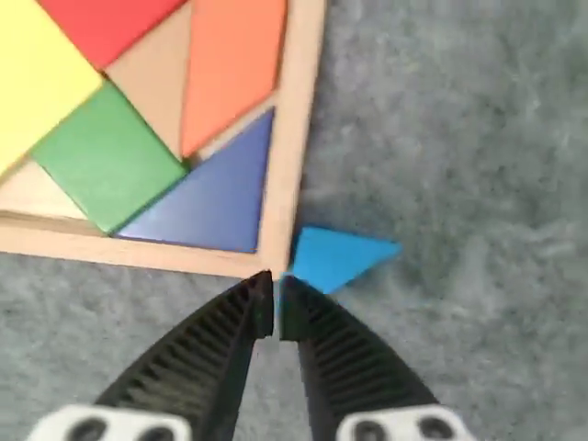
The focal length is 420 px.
(1) Estimate how far from the lens the spot at (126, 131) is.
Solution: 12.9cm.
(2) How far is it from the spot at (30, 243) over to the spot at (126, 131)?
Solution: 5.2cm.
(3) Nearer to camera: the spot at (30, 243), or the spot at (117, 389)?
Solution: The spot at (117, 389).
(4) camera to the spot at (385, 102) distance pls
Solution: 13.7cm.
(5) Depth of the spot at (368, 226) from the viewer?
Solution: 14.8cm.
